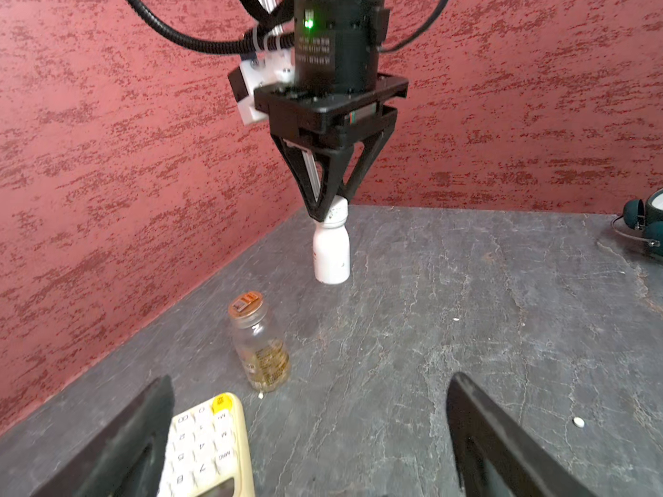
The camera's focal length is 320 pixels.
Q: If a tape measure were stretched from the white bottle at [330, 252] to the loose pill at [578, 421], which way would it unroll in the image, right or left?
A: Right
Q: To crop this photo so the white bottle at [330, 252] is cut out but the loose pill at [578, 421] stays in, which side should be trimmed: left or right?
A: Left
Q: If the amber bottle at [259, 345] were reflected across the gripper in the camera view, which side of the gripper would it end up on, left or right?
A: Right
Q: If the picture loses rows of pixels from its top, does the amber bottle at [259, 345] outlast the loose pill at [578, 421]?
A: No
